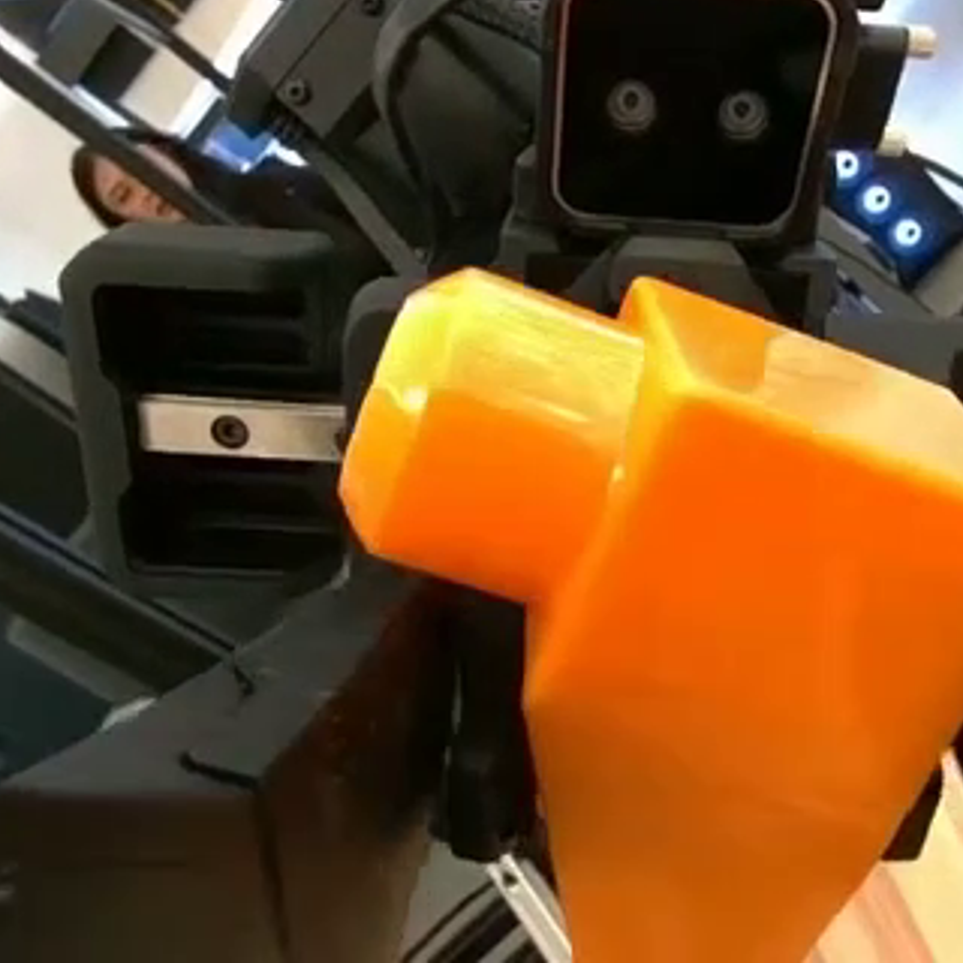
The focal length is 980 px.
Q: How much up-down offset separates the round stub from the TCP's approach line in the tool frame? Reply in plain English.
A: Roughly 2.7 centimeters up.
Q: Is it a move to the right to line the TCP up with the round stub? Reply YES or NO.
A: NO
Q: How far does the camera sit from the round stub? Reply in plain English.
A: Its depth is about 7.7 centimeters.
